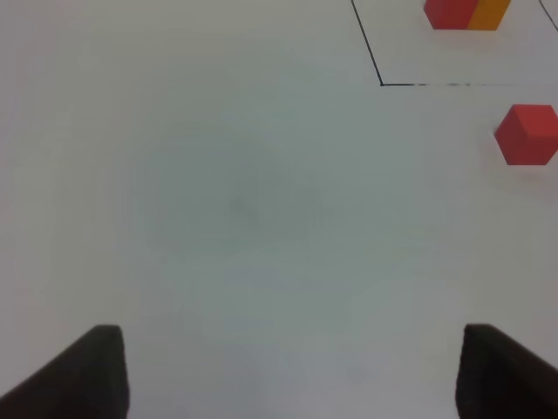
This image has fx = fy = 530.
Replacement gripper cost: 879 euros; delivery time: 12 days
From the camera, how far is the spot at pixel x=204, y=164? around 46.3 cm
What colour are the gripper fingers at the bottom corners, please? The gripper fingers are black.
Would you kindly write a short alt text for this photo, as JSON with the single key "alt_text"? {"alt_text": "View from a gripper over a pale surface with a few colourful blocks near the top right"}
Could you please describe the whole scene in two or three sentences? The photo looks over a smooth, pale grey surface that is mostly empty. A red block sits near the right edge, and a red block and an orange-yellow one sit side by side at the top, partly cut off, in an area marked by thin black lines. Two dark gripper fingers reach in from the bottom corners.
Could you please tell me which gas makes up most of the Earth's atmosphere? Nitrogen.
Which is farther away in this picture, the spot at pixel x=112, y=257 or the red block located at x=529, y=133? the red block located at x=529, y=133
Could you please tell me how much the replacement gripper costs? The replacement gripper costs 879 euros.
